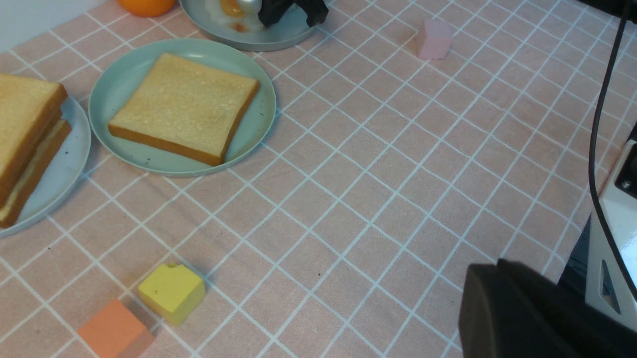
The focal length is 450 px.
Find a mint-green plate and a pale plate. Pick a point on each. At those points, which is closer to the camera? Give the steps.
Mint-green plate: pixel (120, 80), depth ≈ 49.5 cm
Pale plate: pixel (62, 173), depth ≈ 43.1 cm
Compare the depths: 43.1 < 49.5
Closer to the camera: pale plate
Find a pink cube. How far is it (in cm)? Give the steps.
Position in the image: (434, 33)
Opposite edges: (433, 20), (433, 58)
Apparent size = 58 - 20 = 38 px
True size ≈ 4.7 cm
Distance = focal length * true size / apparent size = 450 * 4.7 / 38 = 55.7 cm
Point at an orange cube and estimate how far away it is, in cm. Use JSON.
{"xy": [118, 337], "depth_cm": 32.8}
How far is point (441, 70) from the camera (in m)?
0.579
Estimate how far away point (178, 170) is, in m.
0.450
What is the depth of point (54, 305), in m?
0.368
